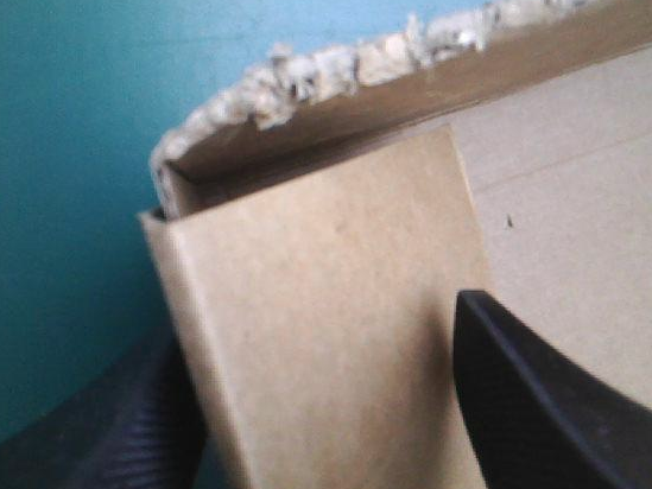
Relative to the gripper's fingertips, the box at [512, 147] is positioned 57 mm to the right, 18 mm up and 74 mm forward.
